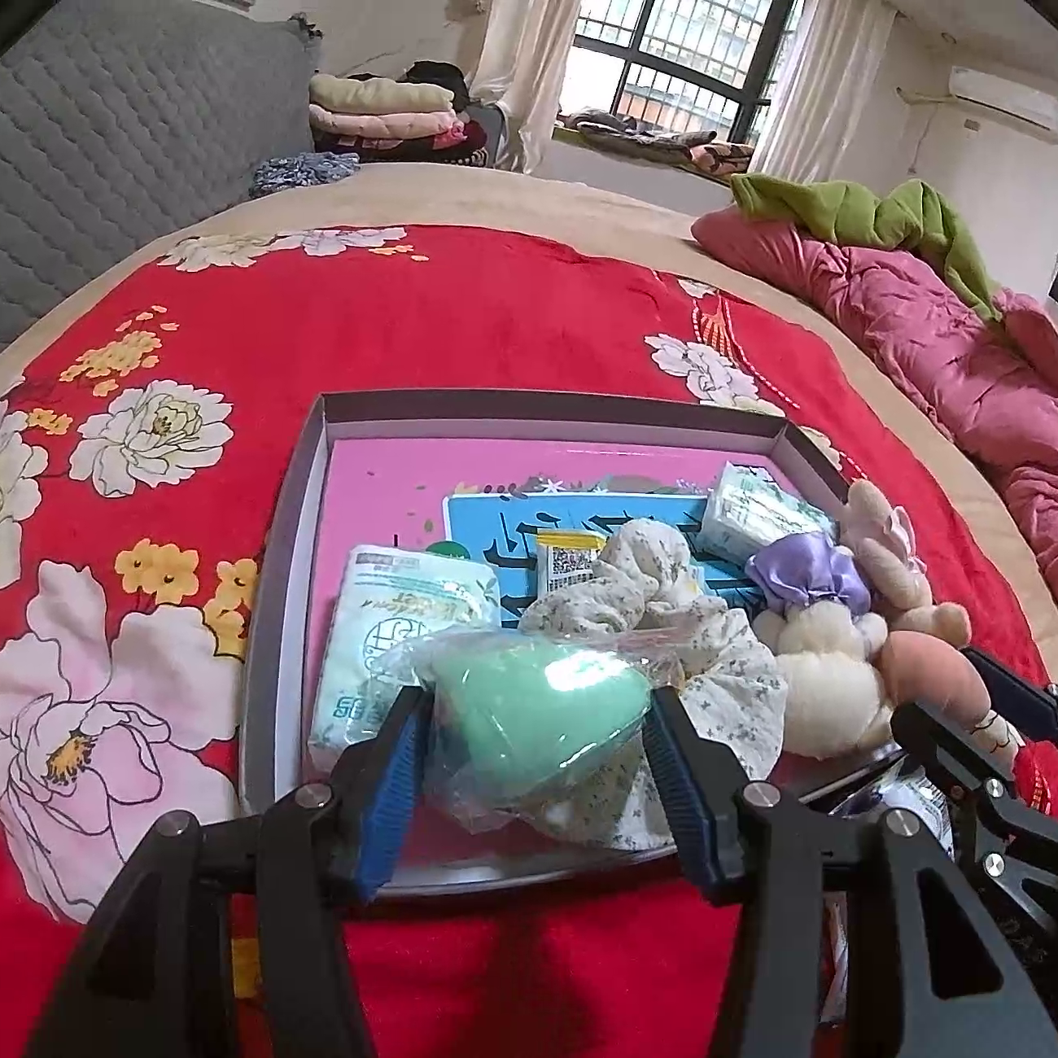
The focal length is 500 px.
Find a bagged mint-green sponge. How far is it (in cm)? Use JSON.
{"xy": [536, 714], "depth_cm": 10.5}
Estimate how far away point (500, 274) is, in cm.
42.7
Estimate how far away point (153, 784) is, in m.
0.112
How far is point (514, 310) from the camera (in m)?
0.384
